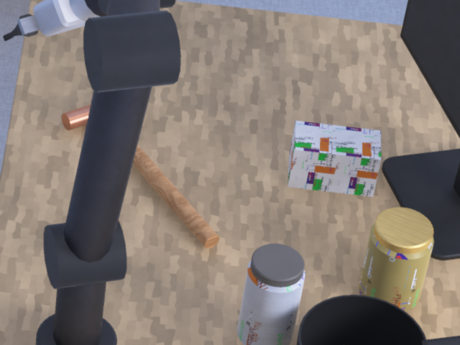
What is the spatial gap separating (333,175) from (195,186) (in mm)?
203

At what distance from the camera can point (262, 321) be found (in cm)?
257.0

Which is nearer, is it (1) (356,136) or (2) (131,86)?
(2) (131,86)

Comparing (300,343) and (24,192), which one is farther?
(24,192)

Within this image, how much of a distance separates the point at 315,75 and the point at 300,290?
0.607 meters

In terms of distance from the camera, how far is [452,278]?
2.767 meters

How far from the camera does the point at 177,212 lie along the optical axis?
2.781m

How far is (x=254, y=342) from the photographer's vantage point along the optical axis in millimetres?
2600

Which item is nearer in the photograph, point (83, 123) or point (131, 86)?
point (131, 86)

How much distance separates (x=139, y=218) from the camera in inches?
109.65

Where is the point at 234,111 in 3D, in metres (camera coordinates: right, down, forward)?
(0.007, -0.093, 2.987)

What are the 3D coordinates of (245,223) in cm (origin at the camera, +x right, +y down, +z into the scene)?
(2.2, 7.4, 280.2)

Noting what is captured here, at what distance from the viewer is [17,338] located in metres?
2.584

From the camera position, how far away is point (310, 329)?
2.581 meters

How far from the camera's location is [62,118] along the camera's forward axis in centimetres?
291.0

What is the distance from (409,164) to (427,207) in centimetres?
9.5

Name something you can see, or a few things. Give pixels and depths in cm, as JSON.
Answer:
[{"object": "jar", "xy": [397, 257], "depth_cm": 262.6}]

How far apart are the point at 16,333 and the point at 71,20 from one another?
426 mm
